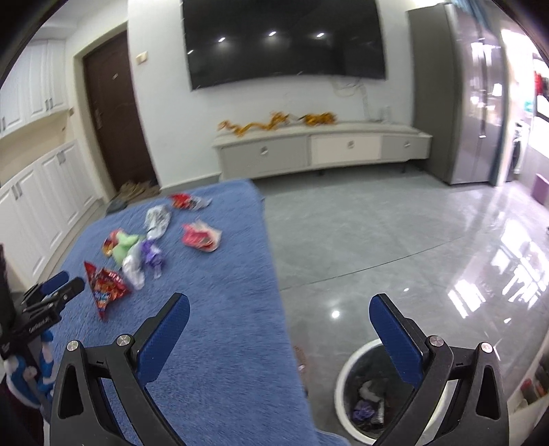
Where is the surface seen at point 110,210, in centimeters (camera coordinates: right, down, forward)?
(-167.7, -22.8, 159.8)

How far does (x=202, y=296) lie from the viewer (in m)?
0.27

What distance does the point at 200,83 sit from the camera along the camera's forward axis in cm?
112.7

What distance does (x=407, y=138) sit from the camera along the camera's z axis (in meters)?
1.40

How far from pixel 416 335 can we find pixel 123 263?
1.291 ft

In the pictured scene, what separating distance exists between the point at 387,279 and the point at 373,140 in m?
1.11

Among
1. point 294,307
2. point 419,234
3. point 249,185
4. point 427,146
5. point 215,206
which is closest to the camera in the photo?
point 215,206

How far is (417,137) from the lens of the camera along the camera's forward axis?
139.5cm

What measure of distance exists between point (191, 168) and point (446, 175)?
2.19 m

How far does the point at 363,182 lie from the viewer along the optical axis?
1.51m

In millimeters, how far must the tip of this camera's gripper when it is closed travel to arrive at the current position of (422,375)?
95

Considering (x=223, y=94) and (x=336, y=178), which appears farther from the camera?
(x=336, y=178)

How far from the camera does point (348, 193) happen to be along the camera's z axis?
138.4 cm

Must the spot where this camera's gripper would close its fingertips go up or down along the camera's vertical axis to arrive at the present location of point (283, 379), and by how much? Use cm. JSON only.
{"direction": "down", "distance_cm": 10.9}

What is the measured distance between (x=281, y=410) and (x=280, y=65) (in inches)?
66.55

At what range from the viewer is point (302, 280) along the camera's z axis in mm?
854

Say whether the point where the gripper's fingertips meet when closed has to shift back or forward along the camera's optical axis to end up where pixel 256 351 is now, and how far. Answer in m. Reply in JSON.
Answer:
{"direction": "forward", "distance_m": 0.074}

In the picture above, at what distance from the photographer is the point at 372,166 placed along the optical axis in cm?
174.1

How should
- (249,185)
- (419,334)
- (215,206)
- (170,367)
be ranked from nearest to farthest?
(419,334) < (170,367) < (215,206) < (249,185)

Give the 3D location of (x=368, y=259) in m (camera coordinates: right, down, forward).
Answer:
(0.406, 0.117, 0.898)

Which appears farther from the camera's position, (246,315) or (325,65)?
(325,65)

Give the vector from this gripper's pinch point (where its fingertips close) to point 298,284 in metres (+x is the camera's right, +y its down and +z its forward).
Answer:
(0.077, 0.170, 0.706)

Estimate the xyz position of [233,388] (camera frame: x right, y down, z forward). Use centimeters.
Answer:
(-4.7, 15.8, 16.9)

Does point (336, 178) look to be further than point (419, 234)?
Yes

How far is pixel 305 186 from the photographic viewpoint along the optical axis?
1.50 meters

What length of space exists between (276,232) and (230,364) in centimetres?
94.1

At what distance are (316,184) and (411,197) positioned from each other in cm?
72.1
